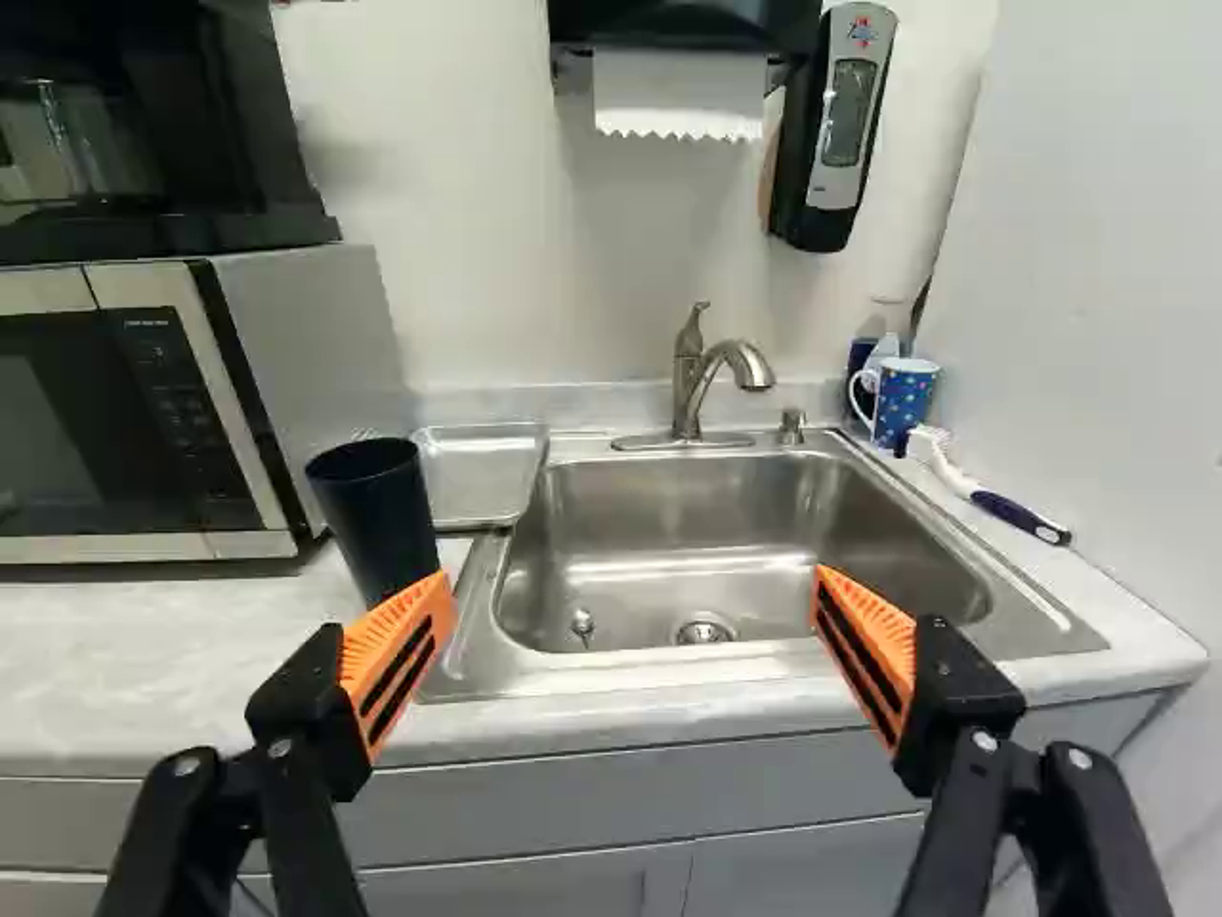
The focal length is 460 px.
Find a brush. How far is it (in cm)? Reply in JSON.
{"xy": [927, 440], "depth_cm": 73.4}
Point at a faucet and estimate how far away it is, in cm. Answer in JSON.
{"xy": [753, 381], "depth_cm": 56.0}
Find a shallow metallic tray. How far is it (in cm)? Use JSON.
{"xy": [482, 469], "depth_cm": 72.3}
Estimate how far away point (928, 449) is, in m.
0.733
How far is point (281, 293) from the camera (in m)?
0.458
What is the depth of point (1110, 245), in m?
0.473
